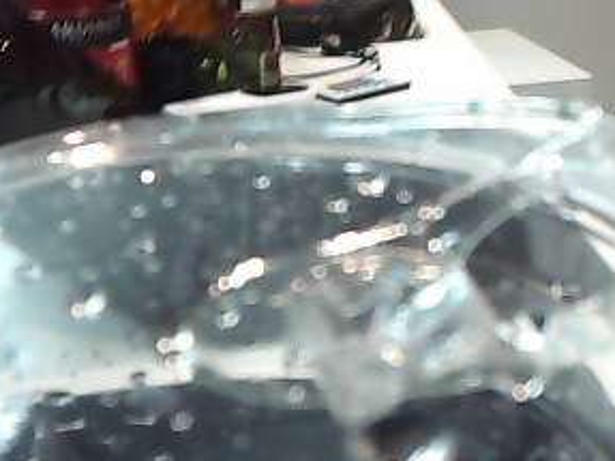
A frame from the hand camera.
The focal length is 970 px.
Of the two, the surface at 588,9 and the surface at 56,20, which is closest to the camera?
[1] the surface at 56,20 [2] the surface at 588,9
1
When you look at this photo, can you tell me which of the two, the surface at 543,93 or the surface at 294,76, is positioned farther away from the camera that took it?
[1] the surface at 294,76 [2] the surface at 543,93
2
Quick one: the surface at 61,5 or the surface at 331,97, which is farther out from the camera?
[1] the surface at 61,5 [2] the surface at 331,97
2
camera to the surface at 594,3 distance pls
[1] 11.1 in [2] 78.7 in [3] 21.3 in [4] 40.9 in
2
